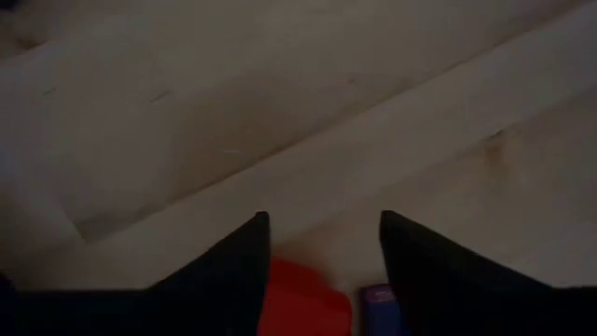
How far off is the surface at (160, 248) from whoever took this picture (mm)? The surface at (160, 248) is at a depth of 165 millimetres.
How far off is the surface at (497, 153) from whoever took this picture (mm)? The surface at (497, 153) is at a depth of 184 millimetres.
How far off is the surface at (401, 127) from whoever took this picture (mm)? The surface at (401, 127) is at a depth of 171 millimetres.
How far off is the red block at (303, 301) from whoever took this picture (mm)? The red block at (303, 301) is at a depth of 165 millimetres.
